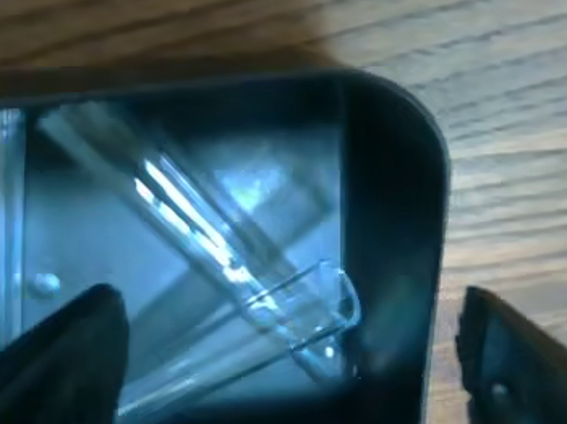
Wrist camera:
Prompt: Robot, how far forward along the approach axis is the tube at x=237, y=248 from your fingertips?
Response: Approximately 3.8 cm.

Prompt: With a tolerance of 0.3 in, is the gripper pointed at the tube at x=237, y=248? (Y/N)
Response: N

